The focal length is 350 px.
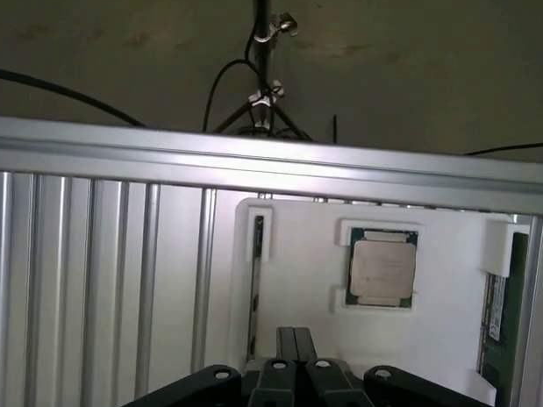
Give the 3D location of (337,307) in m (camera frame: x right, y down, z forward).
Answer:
(0.045, 0.071, 0.234)

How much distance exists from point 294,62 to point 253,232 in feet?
3.267

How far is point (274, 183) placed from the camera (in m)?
0.244

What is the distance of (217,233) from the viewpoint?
0.245 metres

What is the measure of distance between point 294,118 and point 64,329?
0.941 m

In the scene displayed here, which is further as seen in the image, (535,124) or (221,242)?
(535,124)

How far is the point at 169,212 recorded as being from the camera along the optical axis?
9.61 inches

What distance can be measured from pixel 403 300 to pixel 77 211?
23.5 centimetres

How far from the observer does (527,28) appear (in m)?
1.127

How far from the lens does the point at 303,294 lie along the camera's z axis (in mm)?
240

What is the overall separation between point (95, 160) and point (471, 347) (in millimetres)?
299

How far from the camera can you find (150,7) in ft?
3.559

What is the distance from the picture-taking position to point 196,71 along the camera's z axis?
3.561 feet

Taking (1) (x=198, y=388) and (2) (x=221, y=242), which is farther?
(2) (x=221, y=242)

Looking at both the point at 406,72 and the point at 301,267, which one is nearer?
the point at 301,267

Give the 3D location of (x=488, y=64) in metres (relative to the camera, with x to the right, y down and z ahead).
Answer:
(0.700, -0.449, 1.116)

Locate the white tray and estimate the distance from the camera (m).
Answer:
(427, 346), 0.244 m

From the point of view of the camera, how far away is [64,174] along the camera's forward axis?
0.786ft
